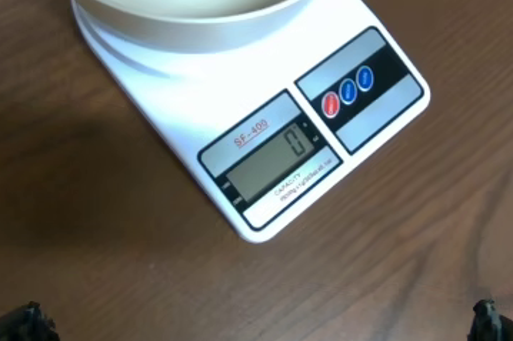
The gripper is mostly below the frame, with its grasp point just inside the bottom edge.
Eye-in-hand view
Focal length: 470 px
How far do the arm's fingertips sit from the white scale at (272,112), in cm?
19.1 centimetres away.

